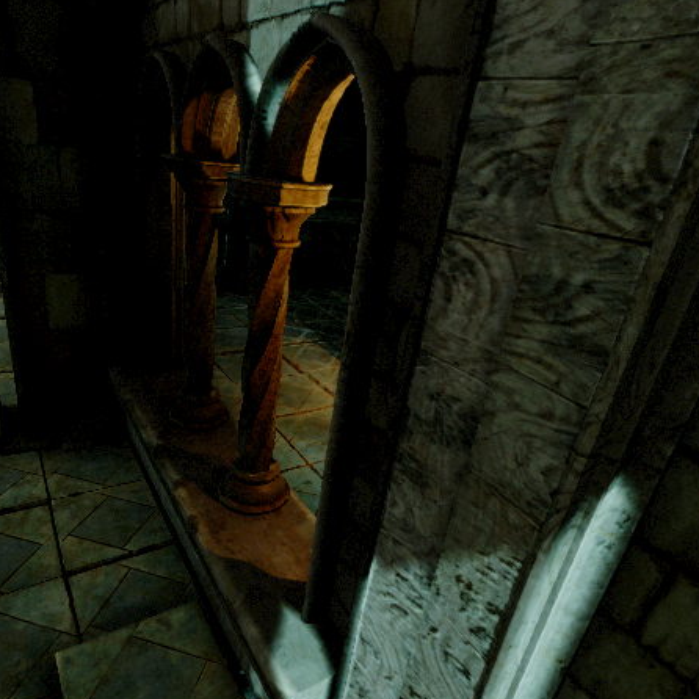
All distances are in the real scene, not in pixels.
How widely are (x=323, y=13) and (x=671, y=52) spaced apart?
1.18m

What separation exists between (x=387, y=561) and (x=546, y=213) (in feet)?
3.94

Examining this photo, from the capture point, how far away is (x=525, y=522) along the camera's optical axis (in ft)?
4.01

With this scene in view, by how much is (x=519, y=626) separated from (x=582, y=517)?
1.13 feet

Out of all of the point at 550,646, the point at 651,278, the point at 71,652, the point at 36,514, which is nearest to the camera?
the point at 651,278

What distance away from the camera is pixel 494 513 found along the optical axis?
1303 mm

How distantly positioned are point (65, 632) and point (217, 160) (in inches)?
114

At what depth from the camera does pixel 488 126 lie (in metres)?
1.21

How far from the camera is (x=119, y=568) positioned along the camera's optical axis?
327 centimetres

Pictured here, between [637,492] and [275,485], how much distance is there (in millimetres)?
2170

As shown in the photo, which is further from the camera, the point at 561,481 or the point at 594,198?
the point at 561,481

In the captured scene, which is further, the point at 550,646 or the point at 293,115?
the point at 293,115

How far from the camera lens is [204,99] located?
2.78 m

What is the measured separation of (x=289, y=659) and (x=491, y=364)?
1.63 metres

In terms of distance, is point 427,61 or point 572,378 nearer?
point 572,378

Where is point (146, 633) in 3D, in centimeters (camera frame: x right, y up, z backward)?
(-115, -161, -271)

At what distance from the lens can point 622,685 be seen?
120 centimetres

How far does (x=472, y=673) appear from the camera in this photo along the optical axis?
1.41m

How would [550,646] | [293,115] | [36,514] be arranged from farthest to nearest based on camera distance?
[36,514]
[293,115]
[550,646]

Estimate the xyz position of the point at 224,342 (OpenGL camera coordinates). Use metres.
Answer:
(-1.84, 0.09, -7.24)

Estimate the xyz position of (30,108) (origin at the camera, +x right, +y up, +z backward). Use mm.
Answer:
(-2303, 1723, -3558)

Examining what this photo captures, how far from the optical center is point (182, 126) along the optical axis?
2.87m

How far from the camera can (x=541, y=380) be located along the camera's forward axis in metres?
1.16
